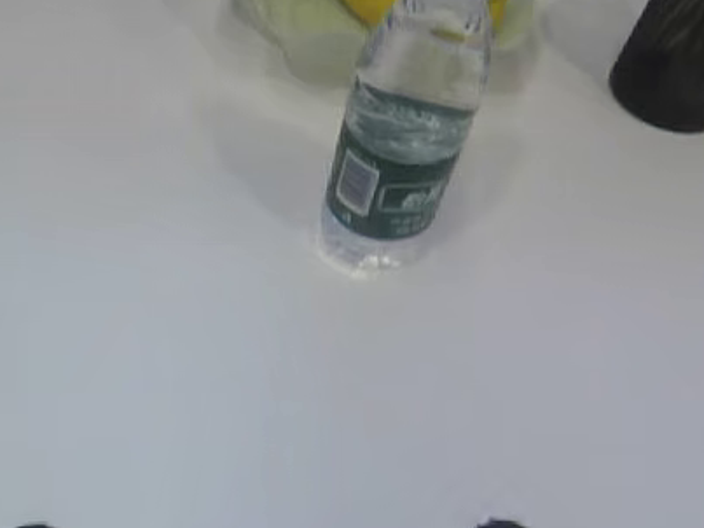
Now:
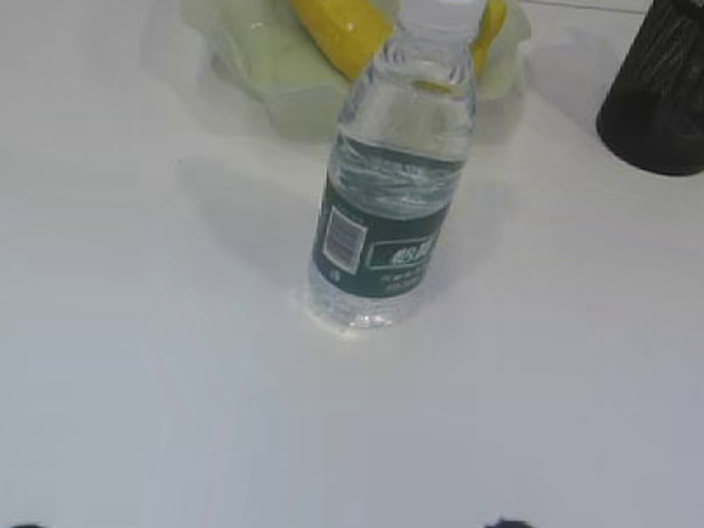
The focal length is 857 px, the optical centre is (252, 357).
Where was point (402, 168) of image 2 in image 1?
[417, 114]
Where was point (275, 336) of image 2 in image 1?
[287, 275]
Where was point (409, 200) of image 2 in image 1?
[421, 145]
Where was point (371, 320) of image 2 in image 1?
[380, 261]
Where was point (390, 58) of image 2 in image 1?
[409, 6]
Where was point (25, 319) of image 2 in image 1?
[49, 250]
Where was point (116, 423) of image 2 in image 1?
[134, 351]
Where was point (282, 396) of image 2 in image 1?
[292, 331]
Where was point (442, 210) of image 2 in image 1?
[453, 157]
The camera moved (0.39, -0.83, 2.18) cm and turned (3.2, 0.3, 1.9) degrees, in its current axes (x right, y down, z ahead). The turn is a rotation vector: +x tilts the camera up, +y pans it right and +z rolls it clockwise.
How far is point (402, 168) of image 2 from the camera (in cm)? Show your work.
Match in image 1: (417, 114)
Lens distortion: small
Corrected for the turn = (417, 114) rotated by (-3.2, -0.3, -1.9) degrees = (403, 160)
Parallax in y = 160 - 168 = -8 px, too small to triangulate
Estimated depth: about 36.7 cm
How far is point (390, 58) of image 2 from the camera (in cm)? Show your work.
Match in image 1: (409, 6)
Lens distortion: small
Corrected for the turn = (409, 6) rotated by (-3.2, -0.3, -1.9) degrees = (390, 56)
Parallax in y = 56 - 58 = -2 px, too small to triangulate
Estimated depth: about 35.0 cm
